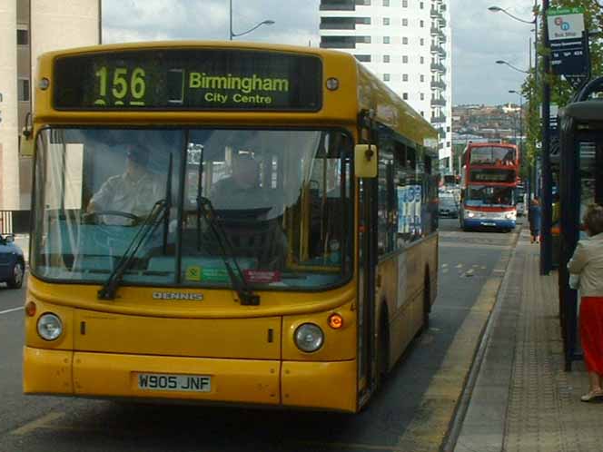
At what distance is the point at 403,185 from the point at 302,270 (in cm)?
389

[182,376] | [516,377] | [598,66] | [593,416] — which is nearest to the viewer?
[182,376]

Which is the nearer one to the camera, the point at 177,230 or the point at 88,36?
the point at 177,230

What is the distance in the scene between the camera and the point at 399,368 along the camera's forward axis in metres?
12.2

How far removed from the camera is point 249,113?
7690mm

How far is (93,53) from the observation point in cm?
794

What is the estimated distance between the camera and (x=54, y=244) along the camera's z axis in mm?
7910

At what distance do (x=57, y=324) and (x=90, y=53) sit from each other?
193 cm

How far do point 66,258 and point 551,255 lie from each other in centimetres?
2104

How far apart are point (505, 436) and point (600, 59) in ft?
44.5

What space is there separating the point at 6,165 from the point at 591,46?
111ft

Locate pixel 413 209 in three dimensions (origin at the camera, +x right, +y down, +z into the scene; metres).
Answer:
(1.25, -0.19, 12.51)

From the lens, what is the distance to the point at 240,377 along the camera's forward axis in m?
7.46

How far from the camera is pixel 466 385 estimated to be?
11047mm

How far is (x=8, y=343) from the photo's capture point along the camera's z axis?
13.4 meters

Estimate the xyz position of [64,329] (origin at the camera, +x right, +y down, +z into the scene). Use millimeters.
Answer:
(-1642, 719, 7750)

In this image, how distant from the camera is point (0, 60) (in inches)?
1901

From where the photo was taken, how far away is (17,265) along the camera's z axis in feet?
73.6

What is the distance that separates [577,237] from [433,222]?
468 centimetres

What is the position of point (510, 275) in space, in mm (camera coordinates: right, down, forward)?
(5141, 1215, 27588)

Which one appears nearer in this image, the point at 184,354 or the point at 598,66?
the point at 184,354

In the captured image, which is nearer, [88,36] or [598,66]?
[598,66]

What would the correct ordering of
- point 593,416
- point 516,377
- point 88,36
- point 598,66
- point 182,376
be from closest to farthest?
point 182,376 < point 593,416 < point 516,377 < point 598,66 < point 88,36
